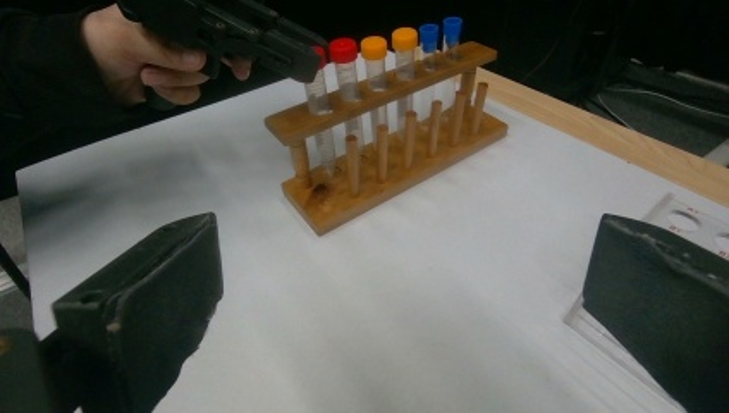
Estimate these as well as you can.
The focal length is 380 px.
Query: Report the depth value at point (604, 195).
Options: 44 in | 24 in | 13 in | 7 in
Result: 13 in
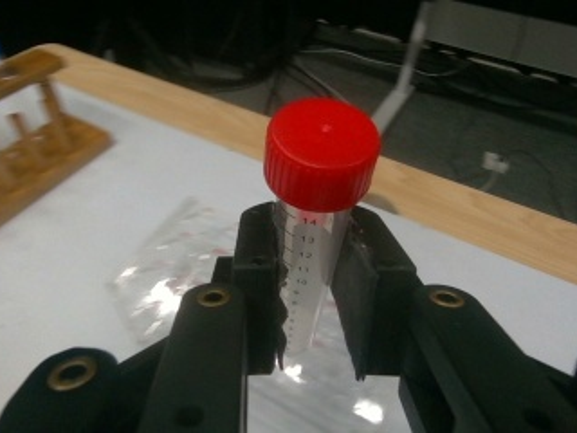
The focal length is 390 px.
Query: Report the depth value at point (139, 87).
Options: 5 in | 10 in | 40 in | 20 in
Result: 20 in
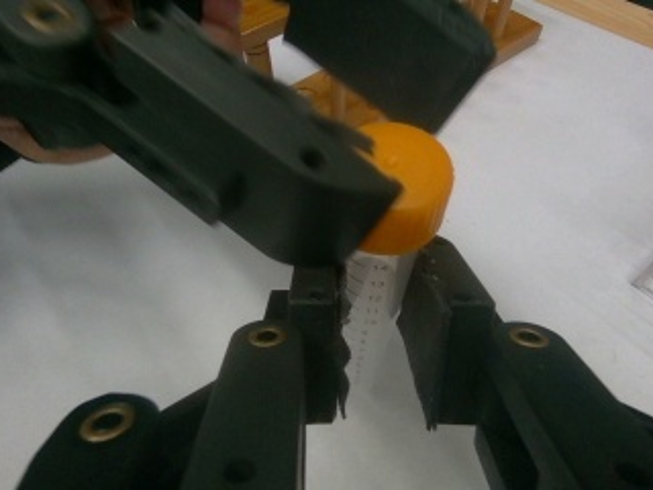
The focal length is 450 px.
Query: Report the depth value at point (176, 266).
Options: 2 in | 10 in | 5 in | 21 in
Result: 10 in
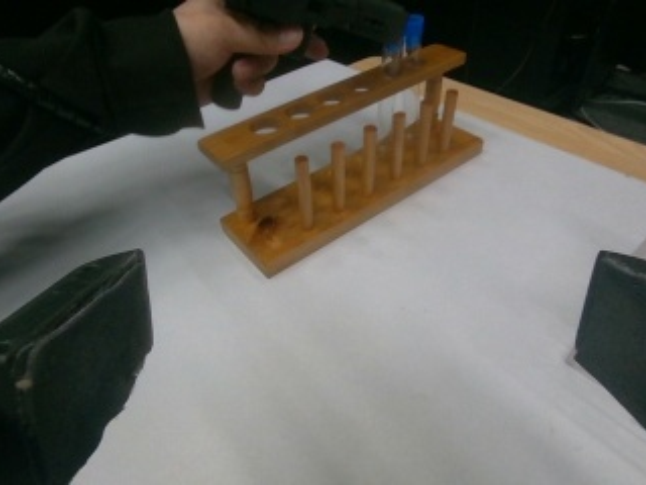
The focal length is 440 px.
Query: Report the depth value at point (493, 451).
Options: 18 in | 9 in | 36 in
Result: 9 in
